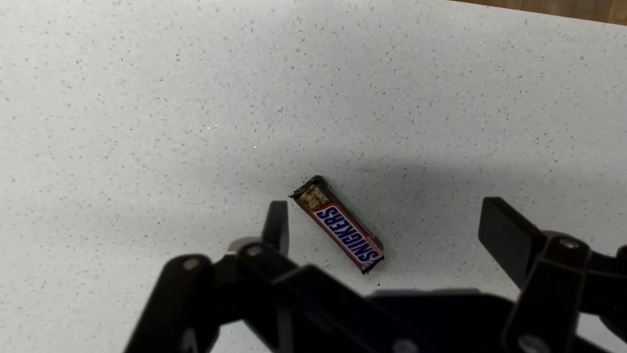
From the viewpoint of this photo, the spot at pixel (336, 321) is 7.7 cm away.
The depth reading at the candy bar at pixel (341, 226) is 34.4 cm.
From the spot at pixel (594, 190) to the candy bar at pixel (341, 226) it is 26.4 cm.
